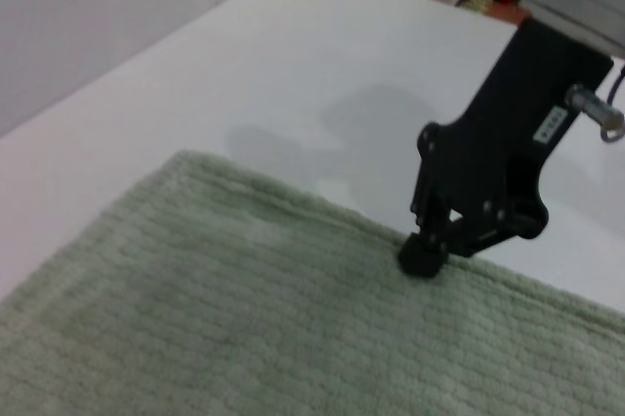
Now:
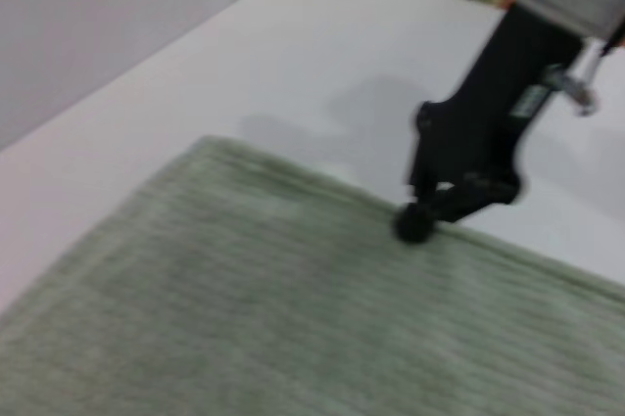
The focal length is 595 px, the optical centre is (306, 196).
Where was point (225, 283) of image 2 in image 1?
[203, 321]
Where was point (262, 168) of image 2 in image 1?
[246, 188]
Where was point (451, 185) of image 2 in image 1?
[459, 215]
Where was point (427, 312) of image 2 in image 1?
[431, 355]
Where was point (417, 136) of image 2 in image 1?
[419, 159]
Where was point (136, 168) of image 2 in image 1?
[106, 187]
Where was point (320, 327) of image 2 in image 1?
[311, 373]
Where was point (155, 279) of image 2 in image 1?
[122, 316]
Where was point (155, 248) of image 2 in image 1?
[123, 279]
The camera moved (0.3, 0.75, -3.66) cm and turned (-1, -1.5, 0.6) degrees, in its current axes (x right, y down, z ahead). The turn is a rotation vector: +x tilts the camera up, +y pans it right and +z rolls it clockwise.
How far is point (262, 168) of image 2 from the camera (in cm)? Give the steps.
Same point in image 1: (246, 188)
Lens distortion: small
Without the rotation = (246, 188) rotated by (1, 1.5, -0.6) degrees = (262, 178)
Disparity in y = 178 − 168 = 10 px
Pixels from centre = 178 − 196 = -18 px
Depth = (focal length × move down − pixels from centre × move ahead) ÷ disparity = (595 × 0.75 − (-18) × (-3.66)) ÷ 10 = (446.25 − 65.88) ÷ 10 = 380.37 ÷ 10 = 38.0 cm
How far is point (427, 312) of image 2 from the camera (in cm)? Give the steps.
Same point in image 1: (431, 355)
Lens distortion: small
Without the rotation = (431, 355) rotated by (1, 1.5, -0.6) degrees = (448, 343)
Disparity in y = 343 − 312 = 31 px
Pixels from centre = 343 − 196 = 147 px
Depth = (focal length × move down − pixels from centre × move ahead) ÷ disparity = (595 × 0.75 − 147 × (-3.66)) ÷ 31 = (446.25 − (-538.02)) ÷ 31 = 984.27 ÷ 31 = 31.8 cm
